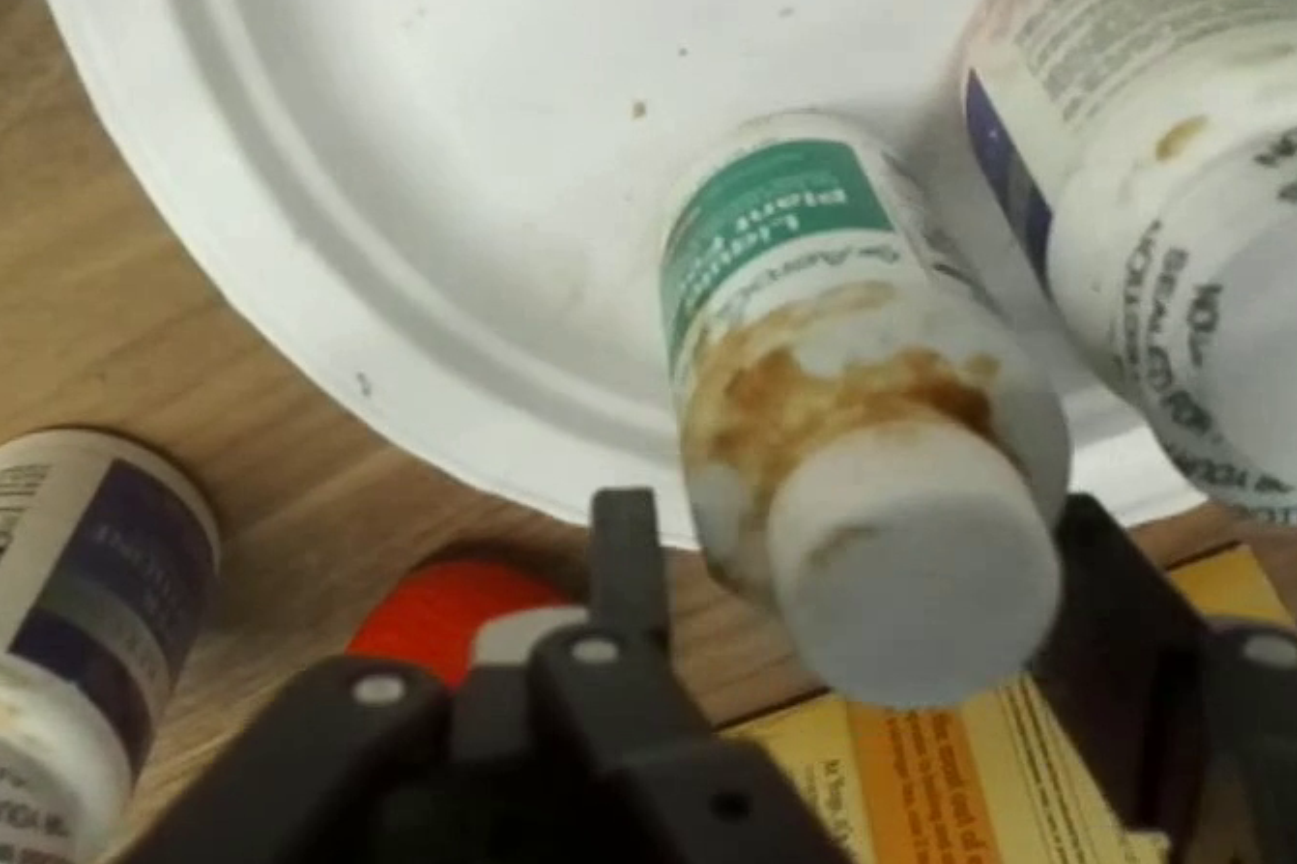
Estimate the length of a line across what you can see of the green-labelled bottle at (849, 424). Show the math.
Physical size ≈ 4.0 cm
Edges: (698, 532), (1000, 317)
Size in the image = √((1000 − 698)² + (532 − 317)²) = 371 px
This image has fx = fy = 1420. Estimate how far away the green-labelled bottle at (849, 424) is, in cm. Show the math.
Distance from the camera = focal length × physical size ÷ size in the image = 1420 × 4.0 ÷ 371 = 15.3 cm
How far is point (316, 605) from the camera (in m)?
0.265
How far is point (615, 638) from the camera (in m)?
0.127
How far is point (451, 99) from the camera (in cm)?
20.3
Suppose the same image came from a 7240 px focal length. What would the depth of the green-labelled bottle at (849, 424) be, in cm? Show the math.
Distance from the camera = focal length × physical size ÷ size in the image = 7240 × 4.0 ÷ 371 = 78.1 cm
